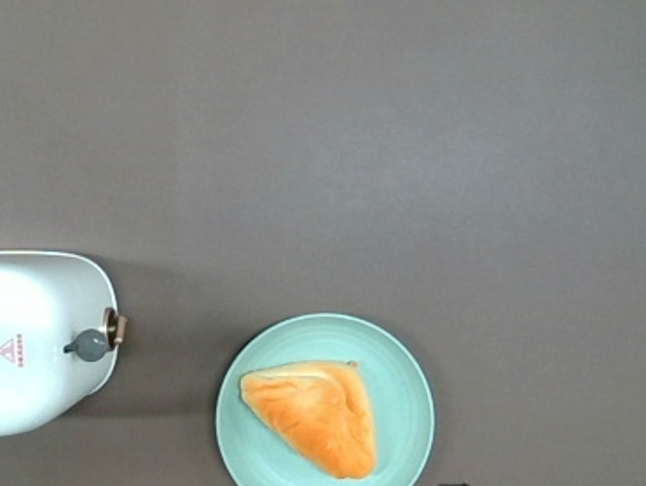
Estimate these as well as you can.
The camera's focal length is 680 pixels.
> From this vantage point, how far off is pixel (467, 67)? Answer in millimetres.
640
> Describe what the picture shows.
A roughly triangular golden-brown piece of bread sits on a pale turquoise plate on a grey-brown surface, with part of a white appliance with a dark grey knob or lever at the left edge.
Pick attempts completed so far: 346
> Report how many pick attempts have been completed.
346 pick attempts
> So how far away from us is the plate @ (400, 355) in this picture? Answer in millimetres.
630
> Please estimate how far pixel (467, 67) lies from the plate @ (400, 355). Answer in millimetres.
277
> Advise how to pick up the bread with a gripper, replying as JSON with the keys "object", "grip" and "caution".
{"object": "bread", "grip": "close gently on opposite sides near the middle", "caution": "use light force so it isn't squashed"}
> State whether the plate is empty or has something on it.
It has something on it
